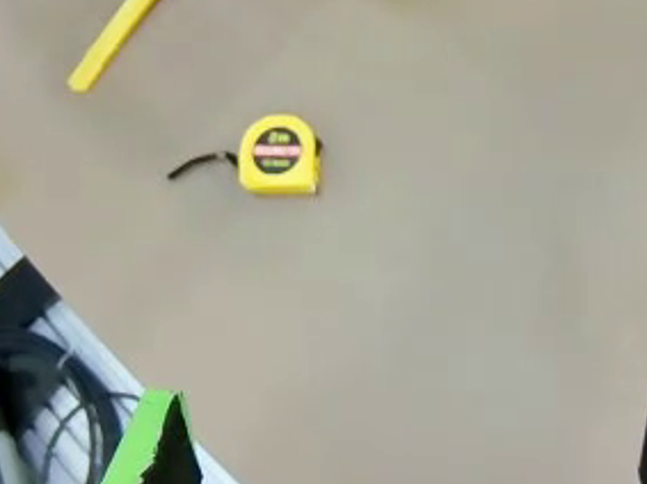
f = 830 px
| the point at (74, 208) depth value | 674 millimeters. |
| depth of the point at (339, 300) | 598 millimeters. |
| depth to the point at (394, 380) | 573 millimeters. |
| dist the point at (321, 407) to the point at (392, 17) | 308 millimeters. |
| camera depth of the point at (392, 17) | 644 millimeters. |
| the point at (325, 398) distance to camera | 584 millimeters. |
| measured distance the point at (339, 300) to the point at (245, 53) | 222 millimeters. |
